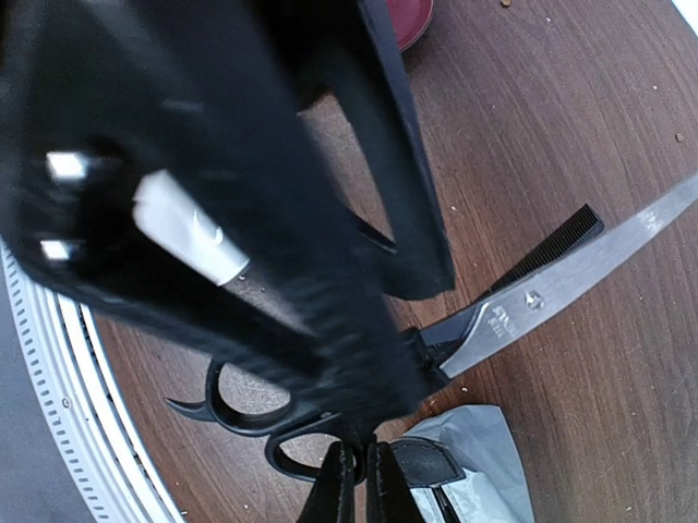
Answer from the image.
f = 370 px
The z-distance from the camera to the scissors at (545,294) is 74 mm.
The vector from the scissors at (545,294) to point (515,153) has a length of 215 mm.
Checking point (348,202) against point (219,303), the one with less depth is point (219,303).
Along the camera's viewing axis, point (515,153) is 253 mm out.
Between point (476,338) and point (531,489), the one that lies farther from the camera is point (531,489).
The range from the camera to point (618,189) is 245 mm.
